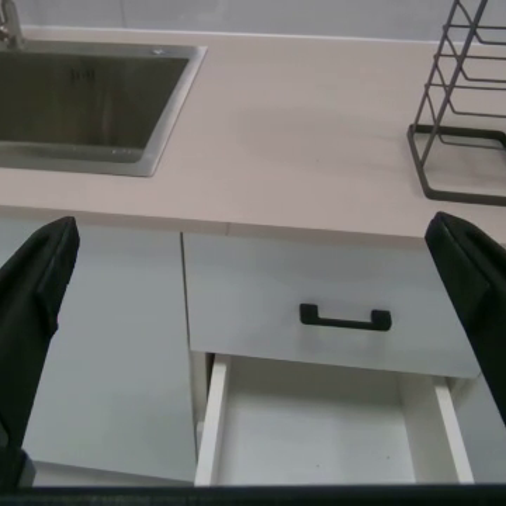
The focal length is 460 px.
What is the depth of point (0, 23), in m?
0.78
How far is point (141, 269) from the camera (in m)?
0.51
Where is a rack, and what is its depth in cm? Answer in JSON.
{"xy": [492, 47], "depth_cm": 87.9}
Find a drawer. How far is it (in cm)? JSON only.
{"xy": [311, 423], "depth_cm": 72.0}
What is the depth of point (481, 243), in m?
0.11
